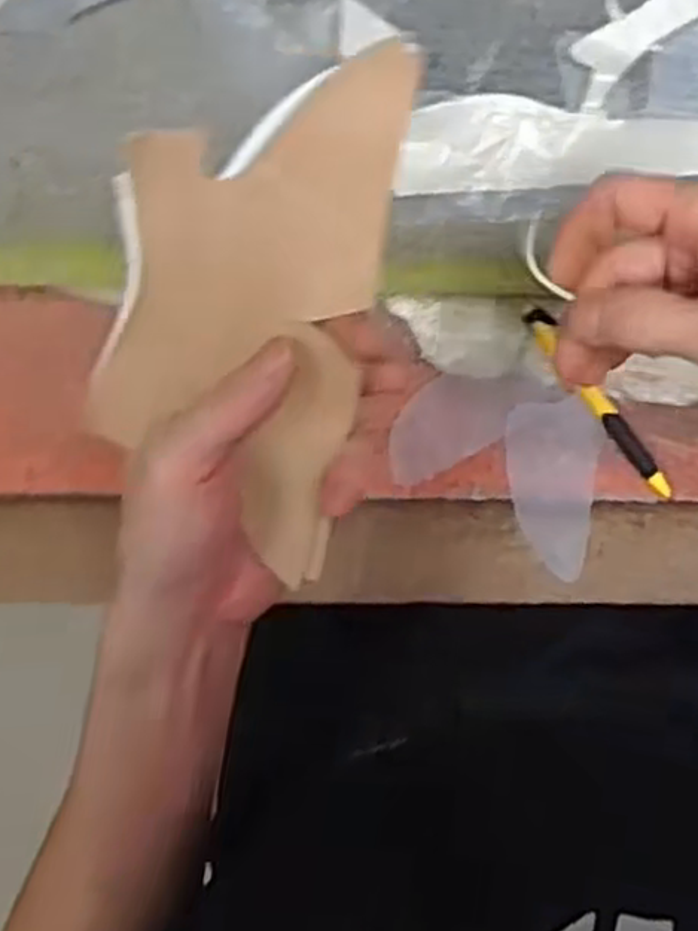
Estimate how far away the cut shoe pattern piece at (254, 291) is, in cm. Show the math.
Edge pixels: (392, 41), (288, 590)
Physical size ≈ 20.3 cm
Size in the image = √((392 − 288)² + (590 − 41)²) = 559 px
Focal length ≈ 1050 px
Depth = focal length × physical size / size in the image = 1050 × 20.3 / 559 = 38.1 cm
